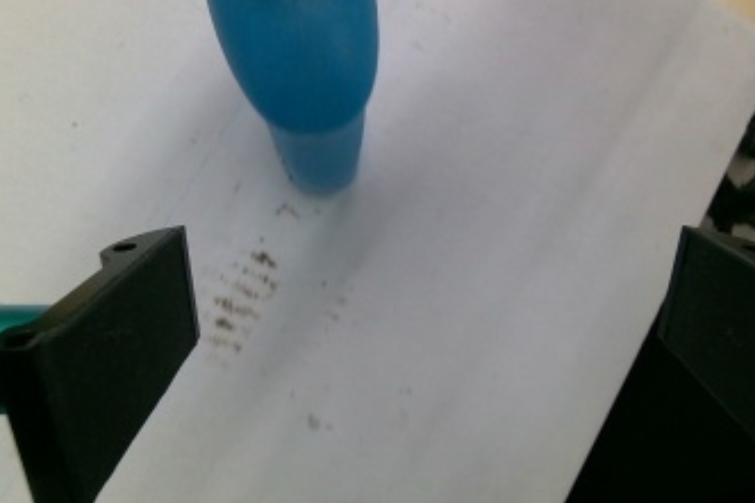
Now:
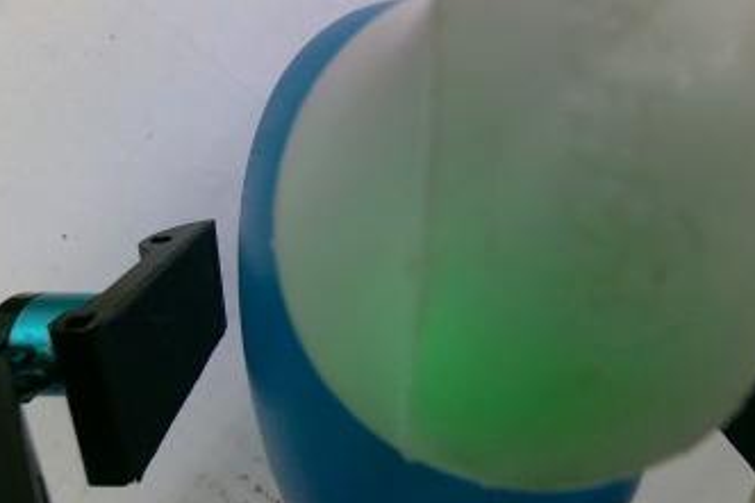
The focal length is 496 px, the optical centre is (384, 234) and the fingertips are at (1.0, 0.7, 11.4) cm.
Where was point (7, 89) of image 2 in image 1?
[8, 25]
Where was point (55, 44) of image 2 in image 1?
out of view
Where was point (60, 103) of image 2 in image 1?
[50, 30]
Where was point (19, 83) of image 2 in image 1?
[15, 19]
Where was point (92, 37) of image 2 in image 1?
out of view
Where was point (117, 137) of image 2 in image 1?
[98, 48]
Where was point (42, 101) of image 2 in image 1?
[36, 30]
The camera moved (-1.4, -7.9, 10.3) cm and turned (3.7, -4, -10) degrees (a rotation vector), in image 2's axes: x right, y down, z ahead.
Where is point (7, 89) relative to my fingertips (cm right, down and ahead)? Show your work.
Match in image 1: (8, 25)
Lens distortion: small
Corrected for the turn = (8, 25) rotated by (-3.7, 4, 10) degrees = (104, 16)
Disparity in x = 104 - 7 = 97 px
Pixels from centre = 104 - 384 = -280 px
Depth = (focal length * move right - pixels from centre * move ahead) / disparity = (496 * (-1.4) - (-280) * 10.3) / 97 = (-694.4 - (-2884)) / 97 = 2189.6 / 97 = 22.6 cm
Right of the camera ≈ -17.4 cm
Down from the camera ≈ -6.7 cm
Offset = (right, down, depth) - fingertips = (-17.4, -6.7, 22.6) - (1.0, 0.7, 11.4) = (-18.4, -7.4, 11.2) cm
Between the fingers? no
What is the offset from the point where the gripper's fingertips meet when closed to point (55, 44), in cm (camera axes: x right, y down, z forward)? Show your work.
Match in image 1: out of view, so can't triangulate
Estimated depth ≈ 22.6 cm
Right of the camera ≈ -15.2 cm
Down from the camera ≈ -8.8 cm
Offset = (right, down, depth) - fingertips = (-15.2, -8.8, 22.6) - (1.0, 0.7, 11.4) = (-16.2, -9.5, 11.2) cm
Between the fingers? no
